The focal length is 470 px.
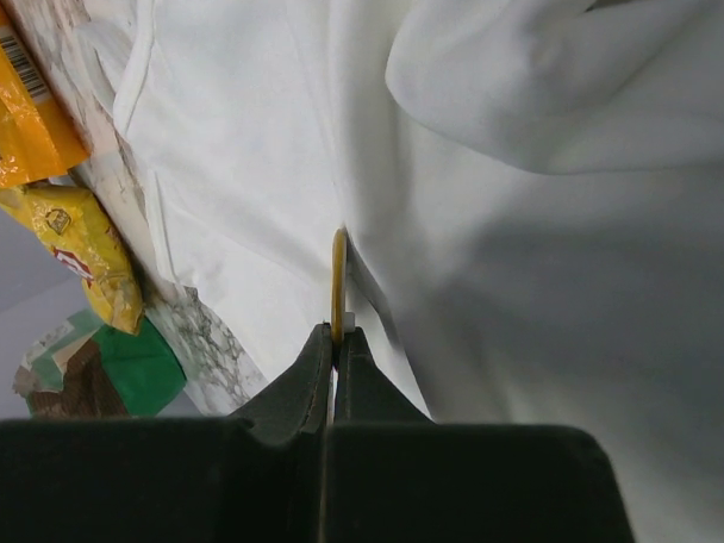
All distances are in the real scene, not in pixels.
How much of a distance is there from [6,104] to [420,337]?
12.75 inches

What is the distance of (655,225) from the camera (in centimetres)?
8.0

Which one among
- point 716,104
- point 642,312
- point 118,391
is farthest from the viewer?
point 118,391

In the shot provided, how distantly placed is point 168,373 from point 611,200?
575mm

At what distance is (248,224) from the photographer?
20.0cm

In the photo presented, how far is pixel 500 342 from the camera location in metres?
0.12

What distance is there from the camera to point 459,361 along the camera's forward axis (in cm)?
13.6

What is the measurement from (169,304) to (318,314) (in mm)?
274

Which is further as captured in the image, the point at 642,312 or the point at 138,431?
the point at 642,312

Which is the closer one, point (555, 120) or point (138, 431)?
point (138, 431)

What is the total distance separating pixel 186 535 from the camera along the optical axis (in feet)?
0.10

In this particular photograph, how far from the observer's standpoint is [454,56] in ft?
0.27

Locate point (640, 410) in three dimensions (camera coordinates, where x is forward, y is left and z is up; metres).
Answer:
(0.103, -0.062, -0.031)

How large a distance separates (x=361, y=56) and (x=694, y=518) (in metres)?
0.13

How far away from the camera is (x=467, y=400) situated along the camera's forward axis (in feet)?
0.47

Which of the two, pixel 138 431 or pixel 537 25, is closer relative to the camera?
pixel 138 431

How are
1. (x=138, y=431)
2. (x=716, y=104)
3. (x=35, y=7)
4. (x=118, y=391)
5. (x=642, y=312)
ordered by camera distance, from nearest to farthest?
(x=138, y=431) → (x=716, y=104) → (x=642, y=312) → (x=35, y=7) → (x=118, y=391)

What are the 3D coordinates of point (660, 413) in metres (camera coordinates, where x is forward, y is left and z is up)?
(0.099, -0.064, -0.031)

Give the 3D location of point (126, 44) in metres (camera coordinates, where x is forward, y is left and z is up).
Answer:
(0.198, 0.100, 0.097)

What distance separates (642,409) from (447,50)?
0.282 feet

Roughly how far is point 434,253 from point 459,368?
3.8 cm

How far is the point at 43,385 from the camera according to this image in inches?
18.20

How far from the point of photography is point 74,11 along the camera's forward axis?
0.22 meters
